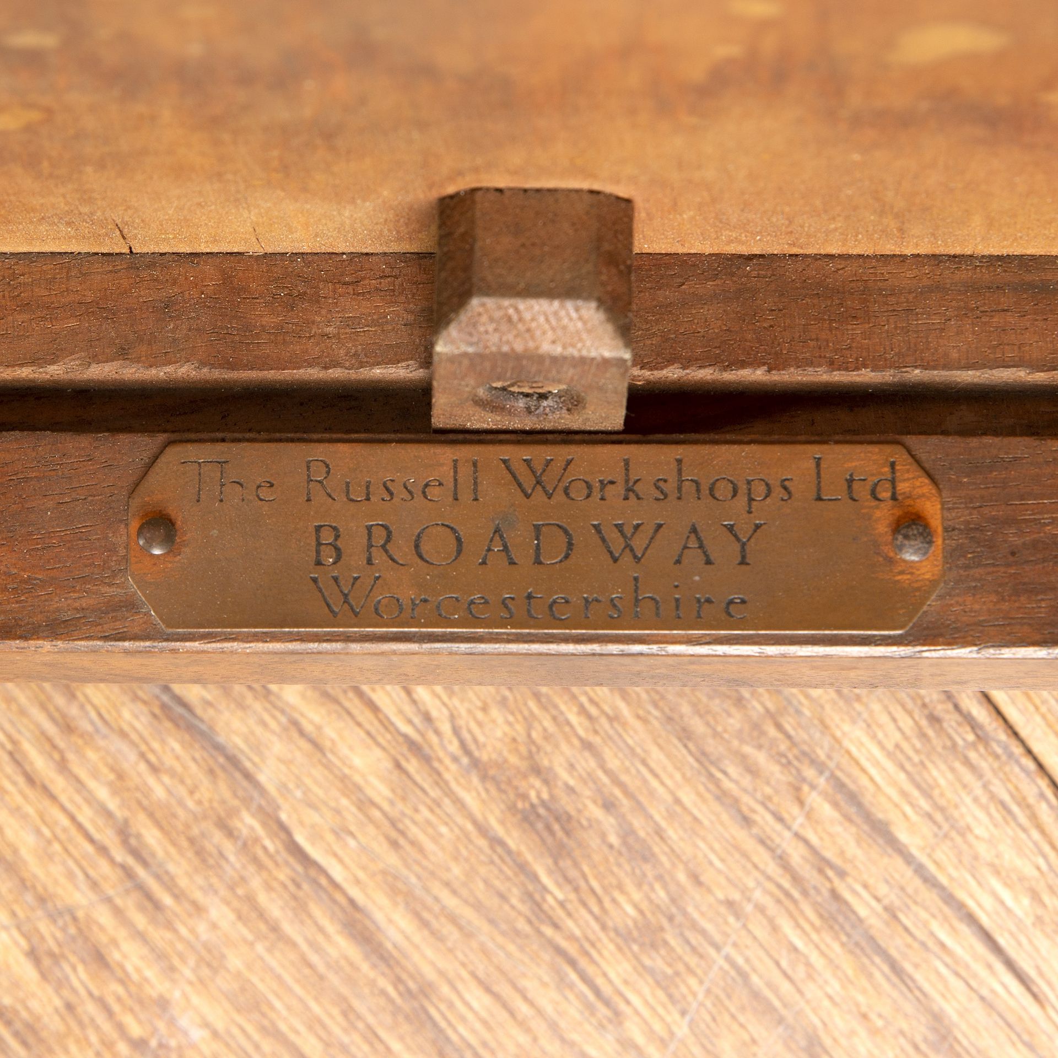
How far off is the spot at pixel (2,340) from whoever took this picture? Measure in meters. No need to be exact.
0.14 meters.
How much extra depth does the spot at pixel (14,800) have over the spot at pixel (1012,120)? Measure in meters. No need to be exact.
0.05 meters.
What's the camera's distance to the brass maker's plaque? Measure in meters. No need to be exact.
0.14 meters.
